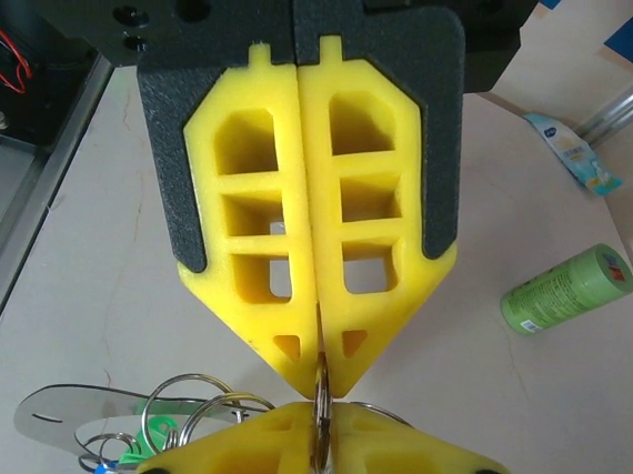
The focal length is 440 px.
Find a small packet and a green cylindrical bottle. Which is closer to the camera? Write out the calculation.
Small packet: at (575, 152), depth ≈ 68.3 cm
Green cylindrical bottle: at (594, 278), depth ≈ 36.4 cm
Compare the depths: 36.4 < 68.3
Answer: green cylindrical bottle
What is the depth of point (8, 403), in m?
0.229
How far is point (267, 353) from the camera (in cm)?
8.6
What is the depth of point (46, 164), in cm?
30.3
